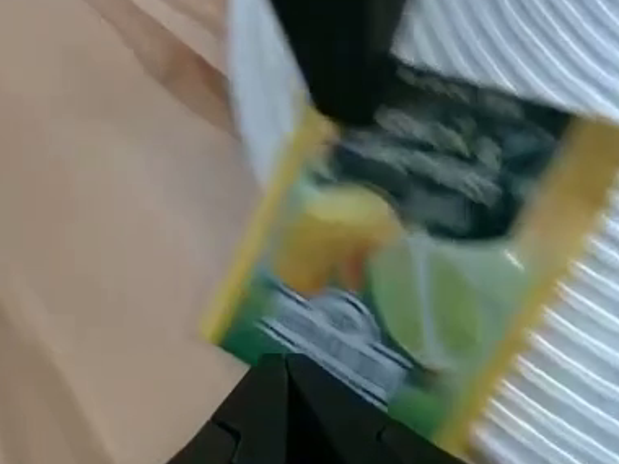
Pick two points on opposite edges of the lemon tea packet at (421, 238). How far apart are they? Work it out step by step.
Real size ≈ 7.1 cm
Opposite edges: (276, 171), (550, 299)
Size in pixels = √((550 − 276)² + (299 − 171)²) = 302 px
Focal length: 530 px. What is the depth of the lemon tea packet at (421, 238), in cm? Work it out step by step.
Depth = focal length × real size ÷ size in pixels = 530 × 7.1 ÷ 302 = 12.5 cm
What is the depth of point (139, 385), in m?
0.139
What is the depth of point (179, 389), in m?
0.134
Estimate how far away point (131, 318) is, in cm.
14.7
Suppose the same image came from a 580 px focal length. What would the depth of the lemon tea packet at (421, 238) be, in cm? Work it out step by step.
Depth = focal length × real size ÷ size in pixels = 580 × 7.1 ÷ 302 = 13.6 cm
